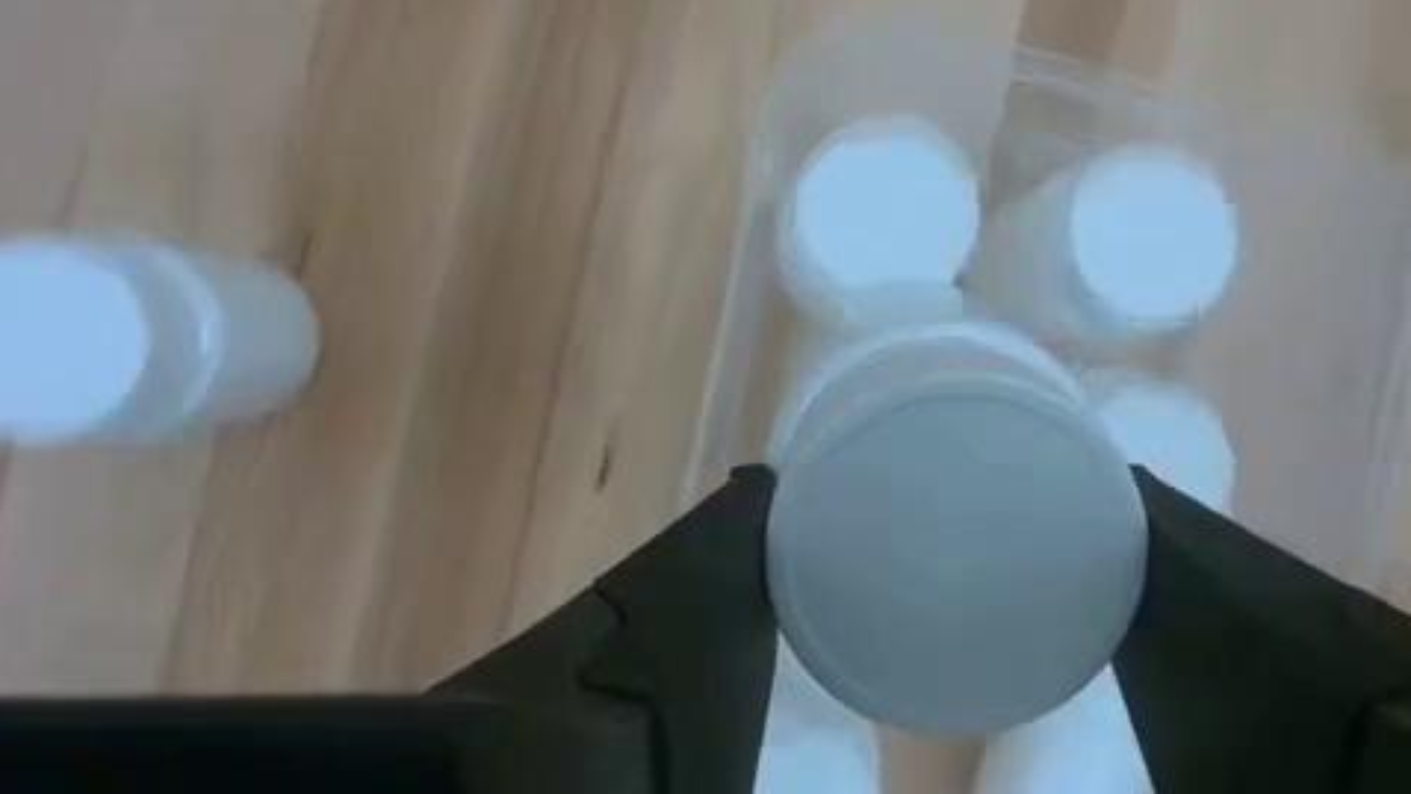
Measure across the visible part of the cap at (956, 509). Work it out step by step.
Real size ≈ 3.5 cm
Edges: (956, 376), (956, 733)
Size in the image = 733 - 376 = 357 px
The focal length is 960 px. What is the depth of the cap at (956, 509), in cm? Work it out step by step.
Distance from the camera = focal length · real size / size in the image = 960 · 3.5 / 357 = 9.4 cm
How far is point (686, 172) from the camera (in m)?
0.249
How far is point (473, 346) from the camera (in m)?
0.242
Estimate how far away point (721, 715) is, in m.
0.076
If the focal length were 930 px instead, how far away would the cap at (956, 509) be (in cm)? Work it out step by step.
Distance from the camera = focal length · real size / size in the image = 930 · 3.5 / 357 = 9.1 cm
